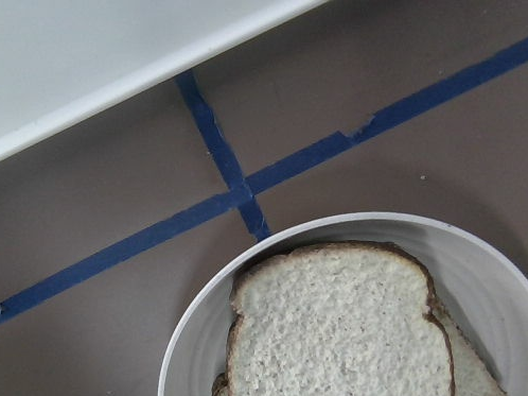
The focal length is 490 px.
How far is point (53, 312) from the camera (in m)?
0.26
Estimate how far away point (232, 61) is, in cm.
22.1
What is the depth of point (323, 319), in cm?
22.6
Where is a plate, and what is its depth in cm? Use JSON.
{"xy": [490, 297], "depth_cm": 24.0}
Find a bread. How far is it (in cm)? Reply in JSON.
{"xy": [336, 340], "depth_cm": 22.5}
